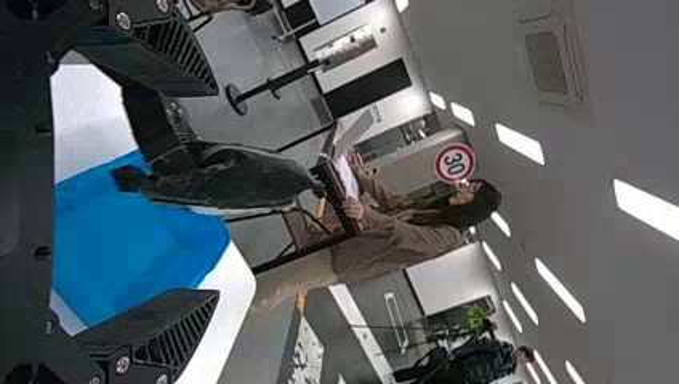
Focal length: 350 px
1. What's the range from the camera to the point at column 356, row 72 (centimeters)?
607.7 cm
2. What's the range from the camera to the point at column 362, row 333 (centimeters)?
417.5 cm
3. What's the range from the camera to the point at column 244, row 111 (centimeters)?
361.3 cm
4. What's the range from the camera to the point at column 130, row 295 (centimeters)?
54.3 cm
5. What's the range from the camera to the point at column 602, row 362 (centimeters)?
463.4 cm
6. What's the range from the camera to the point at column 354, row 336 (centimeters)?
386.3 cm
